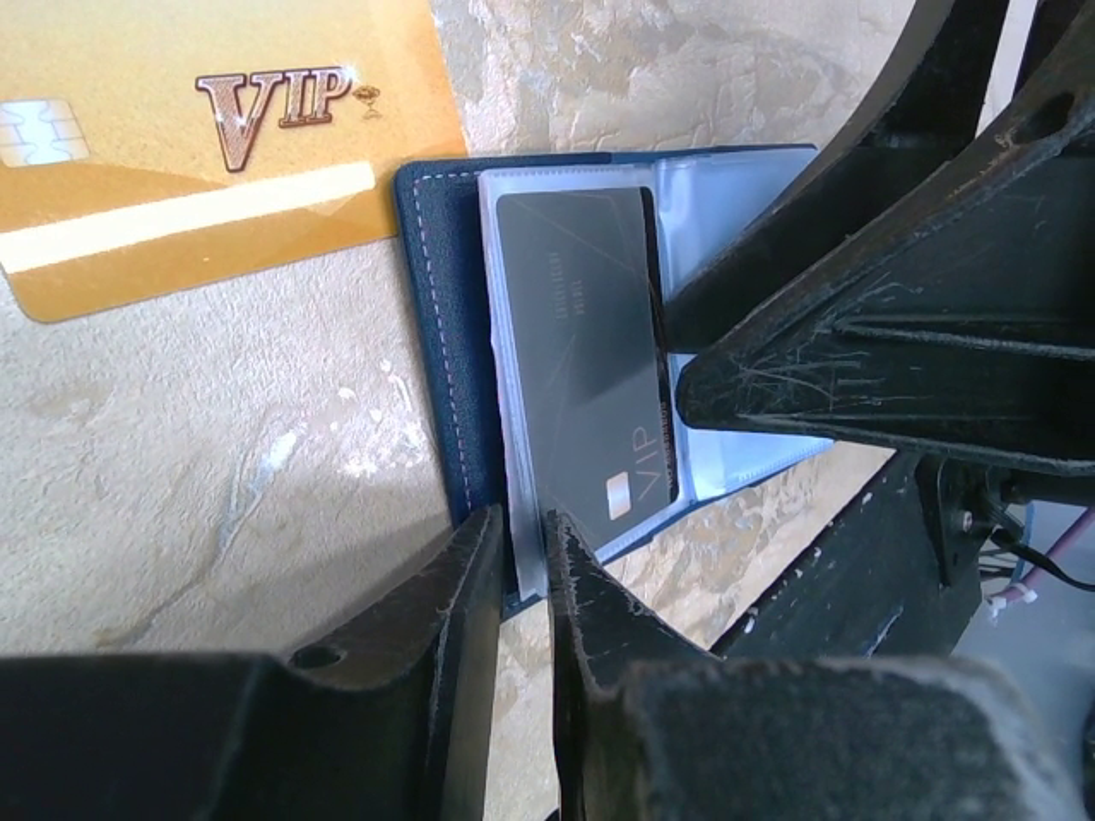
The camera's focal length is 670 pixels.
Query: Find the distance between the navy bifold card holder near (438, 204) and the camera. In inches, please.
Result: 5.3 inches
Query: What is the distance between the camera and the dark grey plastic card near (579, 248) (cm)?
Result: 15.4 centimetres
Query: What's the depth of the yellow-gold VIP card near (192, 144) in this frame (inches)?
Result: 4.3 inches
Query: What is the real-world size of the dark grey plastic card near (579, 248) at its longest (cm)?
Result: 8.5 centimetres
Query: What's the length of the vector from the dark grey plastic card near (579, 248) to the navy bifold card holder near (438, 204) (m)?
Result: 0.035 metres
